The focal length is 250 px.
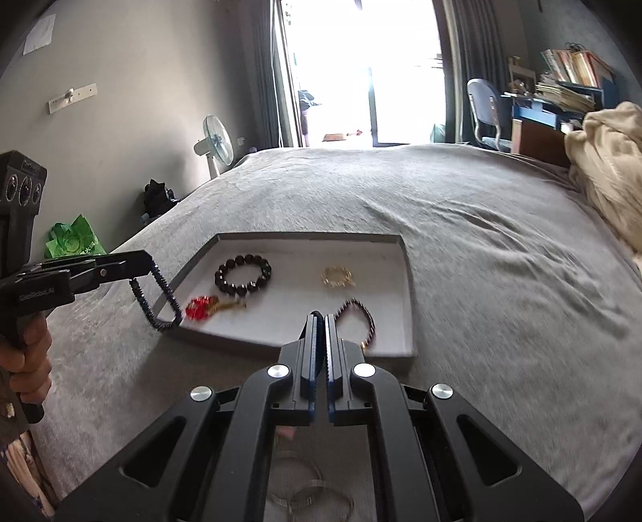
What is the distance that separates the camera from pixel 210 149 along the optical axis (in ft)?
5.17

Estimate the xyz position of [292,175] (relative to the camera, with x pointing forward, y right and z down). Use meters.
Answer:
(0.702, -0.075, -0.263)

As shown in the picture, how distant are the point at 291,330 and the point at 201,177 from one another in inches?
75.83

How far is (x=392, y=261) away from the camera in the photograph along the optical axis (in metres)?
0.33

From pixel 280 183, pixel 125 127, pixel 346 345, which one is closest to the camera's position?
pixel 346 345

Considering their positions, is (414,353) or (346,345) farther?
(414,353)

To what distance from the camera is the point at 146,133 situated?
1192mm

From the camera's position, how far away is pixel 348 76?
2.12 metres

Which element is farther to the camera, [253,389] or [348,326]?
[348,326]

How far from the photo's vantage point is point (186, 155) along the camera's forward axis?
157.4cm

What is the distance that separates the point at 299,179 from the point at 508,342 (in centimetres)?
62.3

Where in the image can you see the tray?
(309, 238)

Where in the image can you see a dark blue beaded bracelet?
(159, 299)

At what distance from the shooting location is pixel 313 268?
1.121 feet

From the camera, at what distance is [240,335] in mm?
258

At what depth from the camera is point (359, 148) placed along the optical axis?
90.0cm

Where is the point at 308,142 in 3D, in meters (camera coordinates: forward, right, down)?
(2.700, -0.107, -1.439)

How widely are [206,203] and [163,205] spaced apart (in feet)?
3.06

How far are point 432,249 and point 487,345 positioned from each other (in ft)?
0.58
